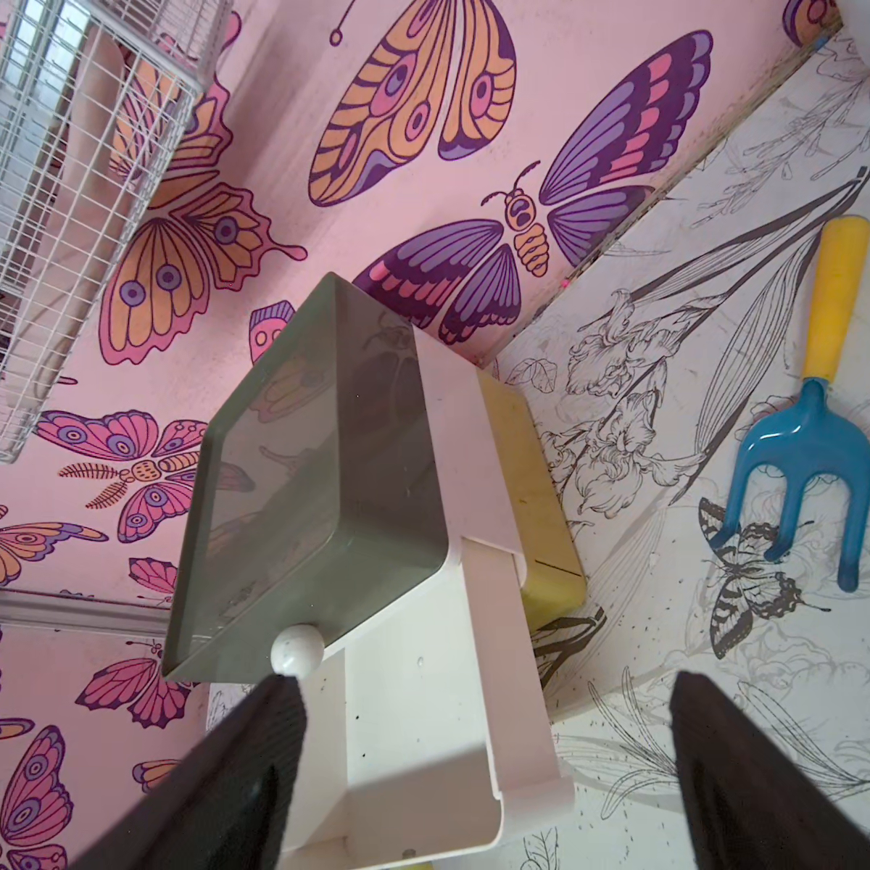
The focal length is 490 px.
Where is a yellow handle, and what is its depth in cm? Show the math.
Position in the image: (846, 233)
Endpoints: (822, 378), (849, 215)
Size in the image = √((849 − 822)² + (378 − 215)²) = 165 px
Real size ≈ 9.8 cm
Distance = focal length × real size / size in the image = 490 × 9.8 / 165 = 29.1 cm
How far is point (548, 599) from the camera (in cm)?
33.8
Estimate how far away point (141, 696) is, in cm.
73.8
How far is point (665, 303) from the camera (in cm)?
40.4
